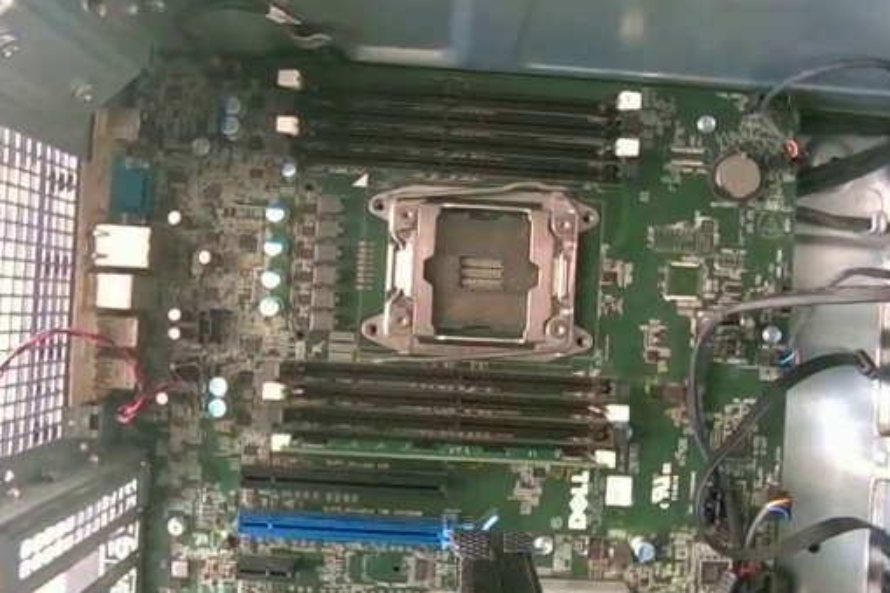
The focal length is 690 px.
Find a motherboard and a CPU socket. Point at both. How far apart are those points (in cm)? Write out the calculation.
Motherboard: at (424, 293), depth ≈ 30.6 cm
CPU socket: at (483, 261), depth ≈ 31.3 cm
Difference in the image plane ≈ 3.0 cm
Depth difference = 31.3 − 30.6 = 0.7 cm
Straight-line distance = √(difference in the image plane² + depth difference²) = √(3.0² + 0.7²) = 3.1 cm
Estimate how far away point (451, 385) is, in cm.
31.1
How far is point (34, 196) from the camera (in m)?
0.246
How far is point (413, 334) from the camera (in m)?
0.310
